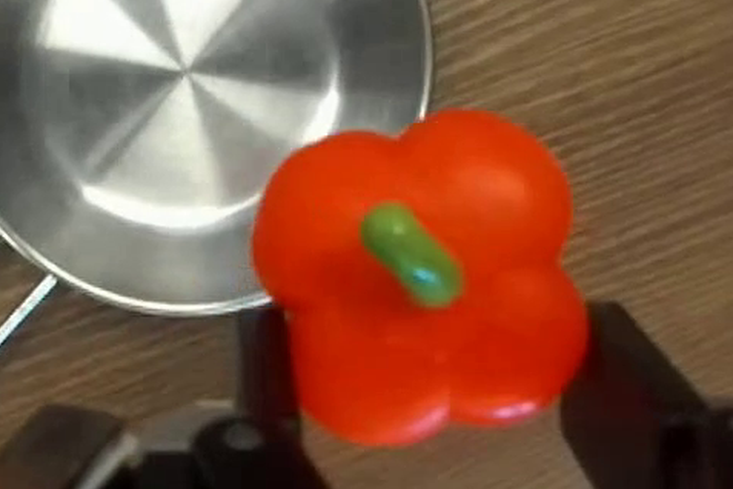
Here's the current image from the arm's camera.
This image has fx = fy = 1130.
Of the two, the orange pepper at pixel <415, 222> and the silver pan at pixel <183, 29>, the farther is the silver pan.
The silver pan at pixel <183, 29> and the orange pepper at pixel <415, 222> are 8 inches apart.
